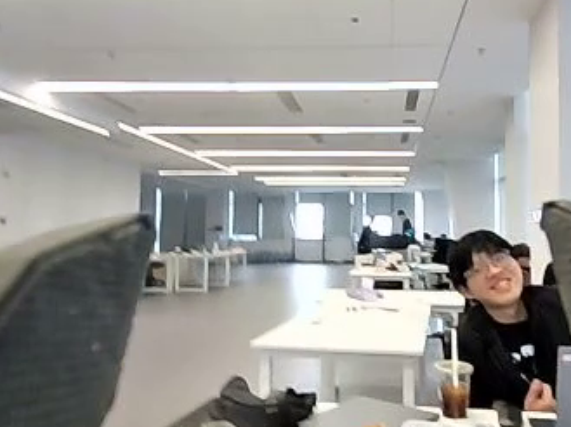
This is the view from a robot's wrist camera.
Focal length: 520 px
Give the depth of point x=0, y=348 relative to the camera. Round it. I'd say 6 centimeters.
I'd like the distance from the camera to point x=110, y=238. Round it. Depth: 8 centimeters.
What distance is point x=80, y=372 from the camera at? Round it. I'd say 7 centimeters.
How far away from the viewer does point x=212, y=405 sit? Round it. Approximately 109 centimeters.
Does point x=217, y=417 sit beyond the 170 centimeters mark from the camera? No.
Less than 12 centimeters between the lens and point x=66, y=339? Yes.
